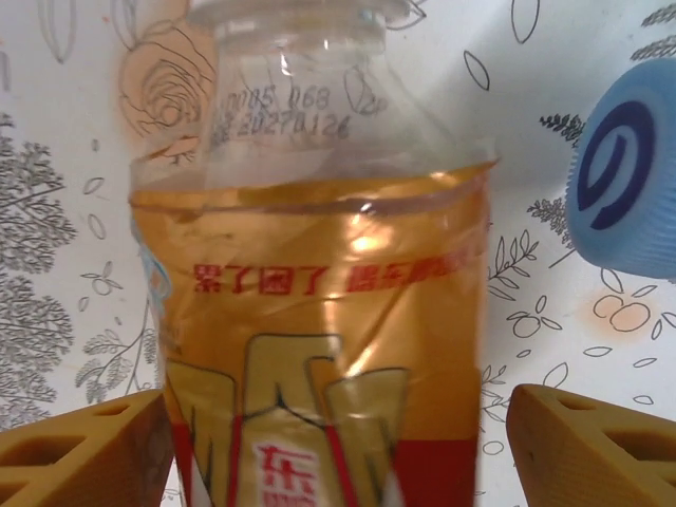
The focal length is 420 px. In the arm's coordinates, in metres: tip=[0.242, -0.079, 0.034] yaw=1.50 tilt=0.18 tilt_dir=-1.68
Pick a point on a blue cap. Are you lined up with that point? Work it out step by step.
Blue cap: pixel (623, 180)
Going straight down, the gripper lands at: (358, 336)
Error right in the image ≈ 0.043 m
Error up in the image ≈ 0.054 m
Image right, in the arm's axes = (cos(yaw), sin(yaw)) = (cos(1.50), sin(1.50)) = (0.071, 0.997)
Image up, in the arm's axes = (-sin(yaw), cos(yaw)) = (-0.997, 0.071)
Move = error right * image right + error up * image up = 0.043 * (0.071, 0.997) + 0.054 * (-0.997, 0.071) = (-0.051, 0.047) m
Target = tip + move = (0.242, -0.079) + (-0.051, 0.047) = (0.191, -0.032) m
Length of the move = sqrt((-0.051)^2 + 0.047^2) = 0.069 m
Lined up (within 0.02 m)? 0.069 >= 0.02, so no
